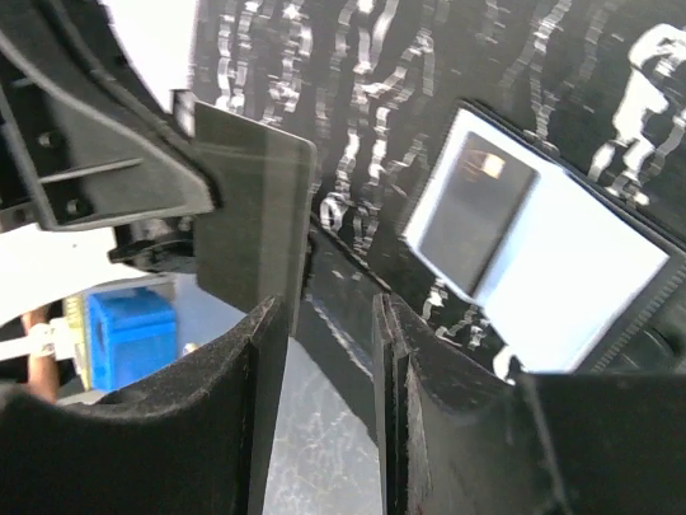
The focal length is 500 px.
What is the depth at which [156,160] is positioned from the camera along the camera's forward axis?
19.4 cm

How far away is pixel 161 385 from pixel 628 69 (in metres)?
0.24

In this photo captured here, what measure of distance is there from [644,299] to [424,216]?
138 millimetres

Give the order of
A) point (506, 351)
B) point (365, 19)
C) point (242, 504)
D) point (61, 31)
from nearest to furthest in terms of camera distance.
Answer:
point (242, 504)
point (61, 31)
point (506, 351)
point (365, 19)

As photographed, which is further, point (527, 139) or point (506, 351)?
point (506, 351)

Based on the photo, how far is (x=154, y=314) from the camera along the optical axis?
82.2 centimetres

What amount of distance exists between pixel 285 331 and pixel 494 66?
0.705 ft

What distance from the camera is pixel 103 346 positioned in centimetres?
88.1

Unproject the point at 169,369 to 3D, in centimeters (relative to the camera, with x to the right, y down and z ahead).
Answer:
(-3.1, 2.0, 9.0)

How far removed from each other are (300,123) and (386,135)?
124mm

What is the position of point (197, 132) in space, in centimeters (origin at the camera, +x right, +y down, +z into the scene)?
(-5.4, -4.6, 18.6)

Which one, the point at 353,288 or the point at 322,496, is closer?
the point at 353,288

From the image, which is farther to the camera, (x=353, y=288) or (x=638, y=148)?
(x=353, y=288)

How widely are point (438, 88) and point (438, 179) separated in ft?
0.20

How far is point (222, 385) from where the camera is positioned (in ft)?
0.27

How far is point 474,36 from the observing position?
29.1 centimetres

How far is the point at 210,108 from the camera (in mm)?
178

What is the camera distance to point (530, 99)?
266 millimetres

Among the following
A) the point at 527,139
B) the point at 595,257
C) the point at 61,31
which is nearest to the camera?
the point at 61,31

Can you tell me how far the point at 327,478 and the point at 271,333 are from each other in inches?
16.76

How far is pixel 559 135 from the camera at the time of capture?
10.03 inches

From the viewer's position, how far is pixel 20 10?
193 mm

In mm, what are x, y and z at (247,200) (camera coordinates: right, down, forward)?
(-36, -21, 186)
